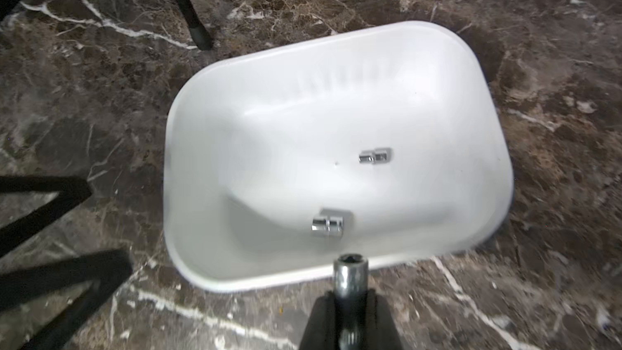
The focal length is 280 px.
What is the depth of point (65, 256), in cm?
27.1
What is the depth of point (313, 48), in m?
0.233
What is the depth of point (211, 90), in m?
0.234
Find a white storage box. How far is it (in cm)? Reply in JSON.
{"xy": [297, 115], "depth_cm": 27.8}
